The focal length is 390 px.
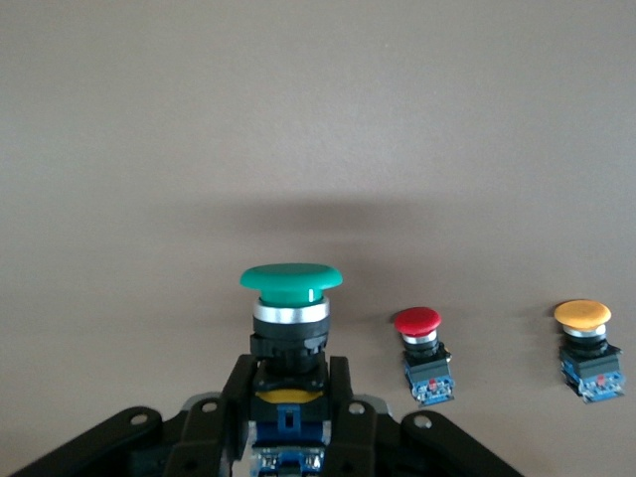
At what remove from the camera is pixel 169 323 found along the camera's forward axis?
0.351 meters

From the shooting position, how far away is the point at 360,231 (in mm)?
328

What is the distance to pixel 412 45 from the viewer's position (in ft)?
0.980

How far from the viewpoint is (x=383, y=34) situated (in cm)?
29.8

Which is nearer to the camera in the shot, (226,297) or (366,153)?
(366,153)

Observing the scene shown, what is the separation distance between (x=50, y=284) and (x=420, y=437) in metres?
0.370

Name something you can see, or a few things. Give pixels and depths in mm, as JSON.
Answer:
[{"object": "orange-capped button", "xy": [585, 343], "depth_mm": 314}, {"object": "red-capped button", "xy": [421, 348], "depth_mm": 317}, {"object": "green-capped button", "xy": [291, 328], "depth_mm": 136}]

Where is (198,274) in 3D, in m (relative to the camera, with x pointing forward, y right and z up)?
(0.341, -0.109, -0.031)

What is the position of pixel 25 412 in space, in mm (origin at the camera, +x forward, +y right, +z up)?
(375, -291, -170)

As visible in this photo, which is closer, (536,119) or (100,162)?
(536,119)

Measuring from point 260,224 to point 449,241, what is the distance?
161mm

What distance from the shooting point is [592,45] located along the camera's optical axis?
293 mm

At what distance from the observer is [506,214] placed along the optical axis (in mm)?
320

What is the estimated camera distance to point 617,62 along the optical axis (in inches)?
11.60

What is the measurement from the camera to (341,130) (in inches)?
12.33

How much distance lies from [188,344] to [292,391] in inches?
9.96

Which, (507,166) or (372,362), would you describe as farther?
(372,362)

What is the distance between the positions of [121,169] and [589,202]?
0.394 metres
